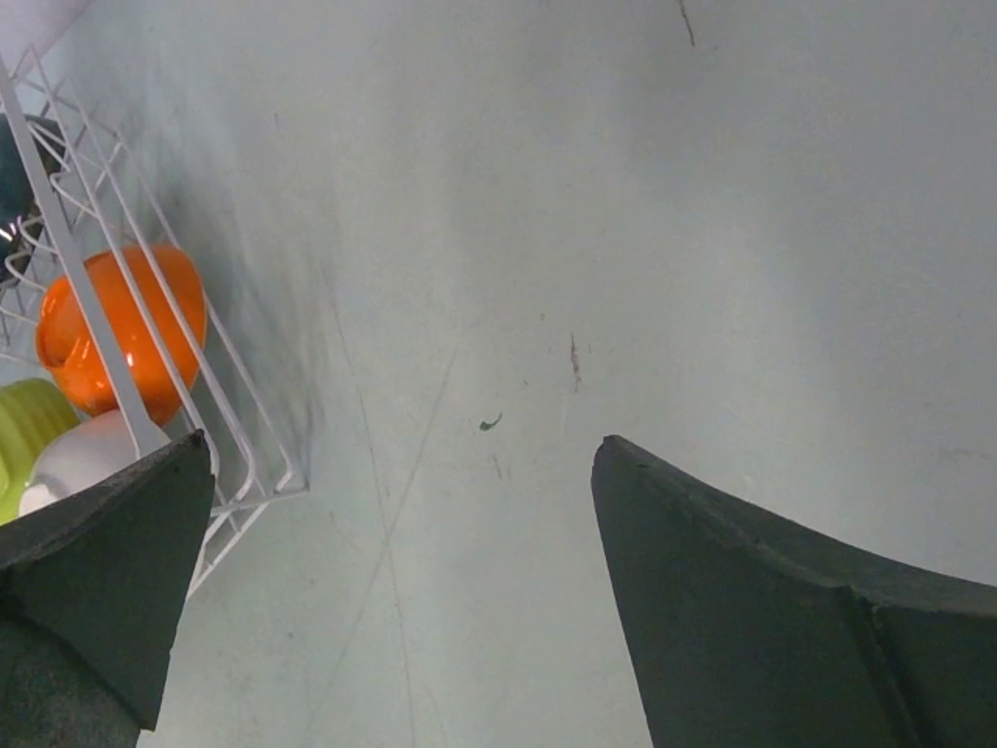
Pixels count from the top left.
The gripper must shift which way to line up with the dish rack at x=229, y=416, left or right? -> left
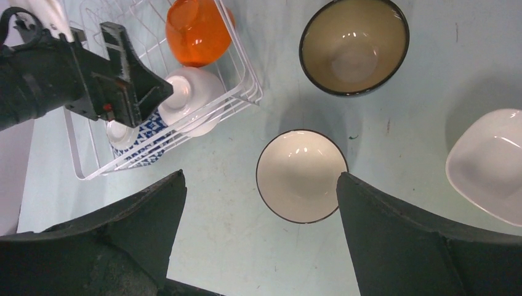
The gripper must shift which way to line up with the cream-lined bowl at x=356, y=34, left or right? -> right
